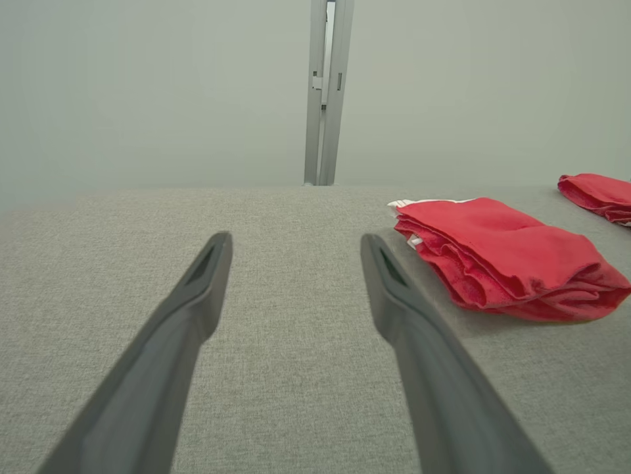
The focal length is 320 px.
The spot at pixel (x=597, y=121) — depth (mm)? 881 mm.
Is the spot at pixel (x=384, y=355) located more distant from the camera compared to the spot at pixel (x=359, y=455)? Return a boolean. true
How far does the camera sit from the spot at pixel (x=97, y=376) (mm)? It's about 205 mm away.
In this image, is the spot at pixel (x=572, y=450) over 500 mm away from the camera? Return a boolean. false
